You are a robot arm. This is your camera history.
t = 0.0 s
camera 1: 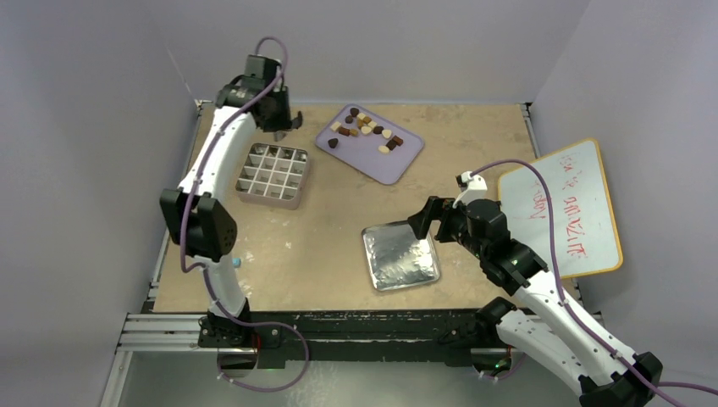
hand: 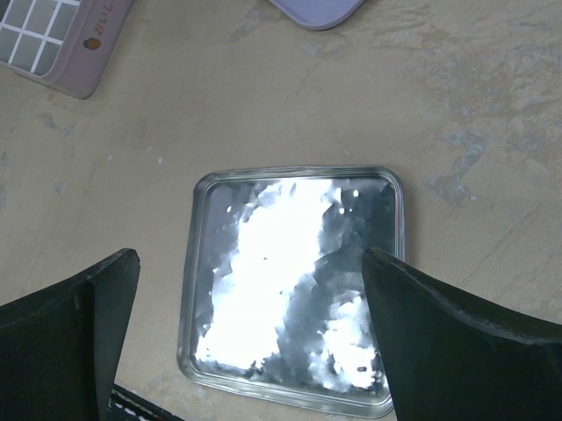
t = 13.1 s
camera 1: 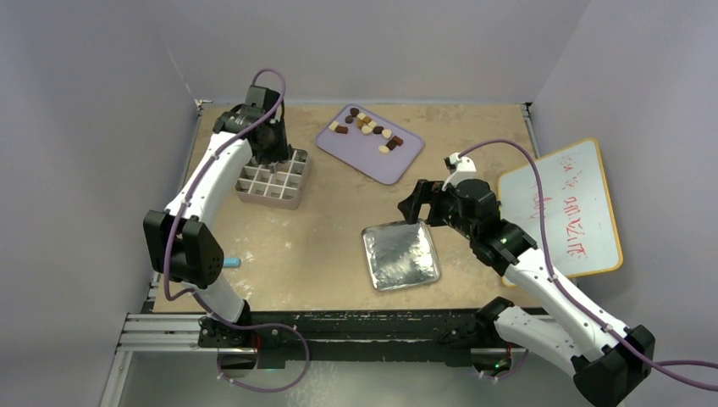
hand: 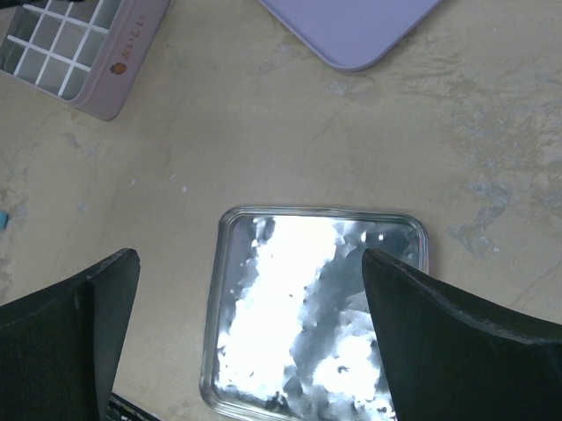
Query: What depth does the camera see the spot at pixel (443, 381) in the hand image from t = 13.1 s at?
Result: ~8.9 centimeters
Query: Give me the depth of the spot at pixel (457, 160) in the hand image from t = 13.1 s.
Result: ~31.4 centimeters
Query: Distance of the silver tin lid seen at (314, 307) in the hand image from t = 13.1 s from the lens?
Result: ~32.9 centimeters
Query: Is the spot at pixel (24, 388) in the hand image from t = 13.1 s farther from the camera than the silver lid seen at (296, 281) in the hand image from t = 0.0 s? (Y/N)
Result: N
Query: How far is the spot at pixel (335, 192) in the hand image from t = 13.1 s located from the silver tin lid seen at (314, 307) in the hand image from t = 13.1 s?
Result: ~10.2 centimeters
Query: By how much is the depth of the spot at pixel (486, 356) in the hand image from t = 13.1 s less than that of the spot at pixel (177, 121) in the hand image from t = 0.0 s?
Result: 31.7 centimeters
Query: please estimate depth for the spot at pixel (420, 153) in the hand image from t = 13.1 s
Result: ~32.4 centimeters
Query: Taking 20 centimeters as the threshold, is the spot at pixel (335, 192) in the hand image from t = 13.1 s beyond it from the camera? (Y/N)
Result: Y
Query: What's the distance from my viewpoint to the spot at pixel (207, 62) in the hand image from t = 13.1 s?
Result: ~41.6 centimeters
